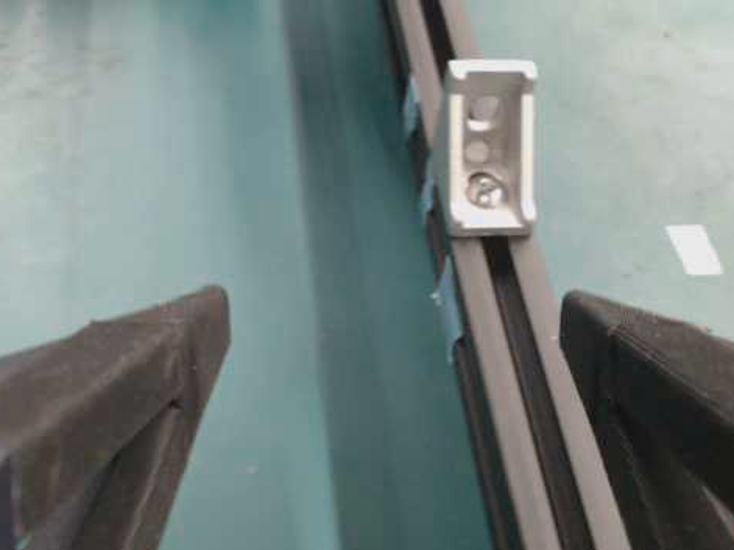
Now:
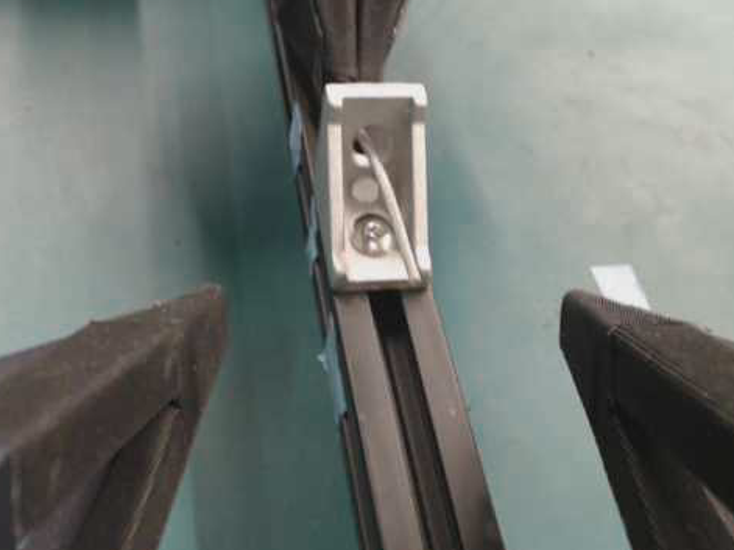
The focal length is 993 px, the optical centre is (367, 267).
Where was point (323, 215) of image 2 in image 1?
[441, 172]
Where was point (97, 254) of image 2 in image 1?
[233, 206]
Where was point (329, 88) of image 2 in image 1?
[452, 63]
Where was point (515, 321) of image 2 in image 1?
[598, 272]
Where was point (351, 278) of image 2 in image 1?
[466, 225]
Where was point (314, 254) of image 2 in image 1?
[428, 207]
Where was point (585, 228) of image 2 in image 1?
[661, 192]
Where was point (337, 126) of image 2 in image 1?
[459, 96]
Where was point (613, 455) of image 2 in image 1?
on the gripper
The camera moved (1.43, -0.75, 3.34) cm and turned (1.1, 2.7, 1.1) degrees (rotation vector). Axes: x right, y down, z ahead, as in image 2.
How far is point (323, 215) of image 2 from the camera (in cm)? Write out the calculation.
Match in image 1: (441, 172)
Lens distortion: small
With the camera's turn undone = (441, 172) rotated by (-1.1, -2.7, -1.1) degrees = (392, 190)
Parallax in x = 392 - 323 = 69 px
Pixels from centre = 392 - 367 = 25 px
Depth = (focal length · move right - pixels from centre · move ahead) / parallax = (993 · 1.43 - 25 · 3.34) / 69 = (1419.99 - 83.5) / 69 = 1336.49 / 69 = 19.4 cm
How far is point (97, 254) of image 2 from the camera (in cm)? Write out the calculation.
Match in image 1: (233, 206)
Lens distortion: small
With the camera's turn undone = (233, 206) rotated by (-1.1, -2.7, -1.1) degrees = (184, 228)
Parallax in x = 184 - 97 = 87 px
Pixels from centre = 184 - 367 = -183 px
Depth = (focal length · move right - pixels from centre · move ahead) / parallax = (993 · 1.43 - (-183) · 3.34) / 87 = (1419.99 - (-611.22)) / 87 = 2031.21 / 87 = 23.3 cm
